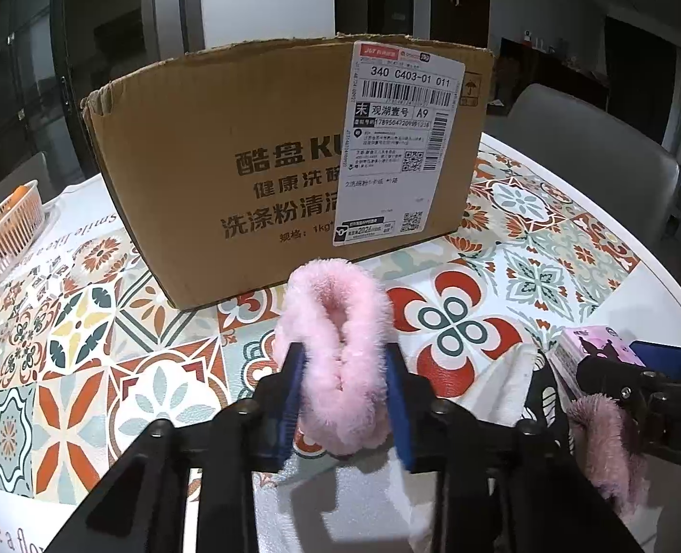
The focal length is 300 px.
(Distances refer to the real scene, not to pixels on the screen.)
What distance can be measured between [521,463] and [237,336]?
0.521ft

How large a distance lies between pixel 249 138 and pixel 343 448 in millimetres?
138

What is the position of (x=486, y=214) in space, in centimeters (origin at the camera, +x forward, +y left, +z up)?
(25.8, -14.2, 6.0)

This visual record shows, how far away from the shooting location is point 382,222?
0.193 m

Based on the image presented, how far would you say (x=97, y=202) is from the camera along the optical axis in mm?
324

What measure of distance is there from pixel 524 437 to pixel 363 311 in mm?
80

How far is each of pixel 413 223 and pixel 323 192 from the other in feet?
0.250

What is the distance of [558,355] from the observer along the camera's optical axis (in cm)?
13.0

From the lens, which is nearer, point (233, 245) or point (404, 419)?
point (404, 419)

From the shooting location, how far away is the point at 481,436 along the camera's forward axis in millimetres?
63

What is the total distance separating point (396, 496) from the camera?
0.342ft

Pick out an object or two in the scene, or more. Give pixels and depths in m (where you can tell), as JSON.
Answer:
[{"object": "cardboard box", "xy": [251, 166], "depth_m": 0.132}, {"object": "pink fluffy band", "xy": [333, 305]}]

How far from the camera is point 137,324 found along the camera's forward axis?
0.174 meters

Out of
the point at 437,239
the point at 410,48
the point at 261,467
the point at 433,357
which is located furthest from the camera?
the point at 437,239

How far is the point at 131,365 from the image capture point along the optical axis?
0.494ft

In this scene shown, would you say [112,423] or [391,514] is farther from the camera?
[112,423]

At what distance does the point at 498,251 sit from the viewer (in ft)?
0.717

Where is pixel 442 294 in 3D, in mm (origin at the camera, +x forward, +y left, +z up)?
(189, -68, -12)
